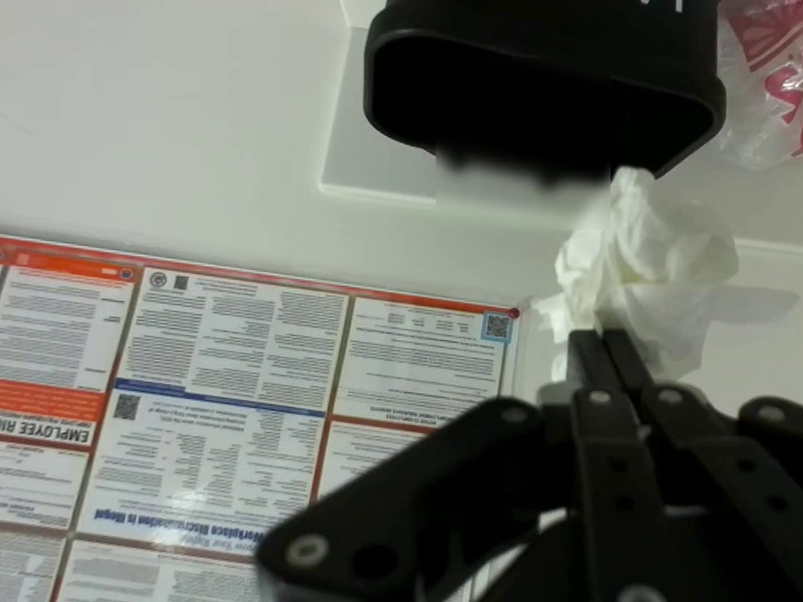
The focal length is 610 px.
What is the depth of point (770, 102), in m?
0.358
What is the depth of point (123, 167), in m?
0.583
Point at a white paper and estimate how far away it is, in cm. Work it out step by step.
Location: (17, 482)
Edges: (11, 521), (21, 444)
Apparent size = sqrt((21 - 11)^2 + (521 - 444)^2) = 78 px
True size ≈ 6.8 cm
Depth = focal length * true size / apparent size = 610 * 6.8 / 78 = 53.2 cm
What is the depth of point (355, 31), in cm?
56.6
